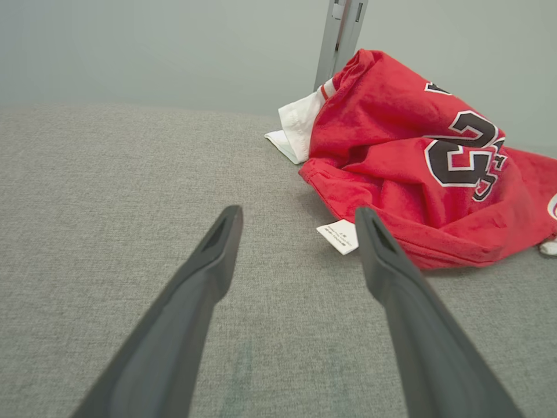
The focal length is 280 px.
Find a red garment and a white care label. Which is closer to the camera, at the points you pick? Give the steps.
Red garment: at (464, 193), depth ≈ 22.2 cm
White care label: at (340, 233), depth ≈ 19.2 cm
Comparison: 19.2 < 22.2
Closer to the camera: white care label
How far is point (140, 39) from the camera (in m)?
0.58
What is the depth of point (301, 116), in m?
0.28
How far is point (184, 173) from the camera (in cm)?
25.5
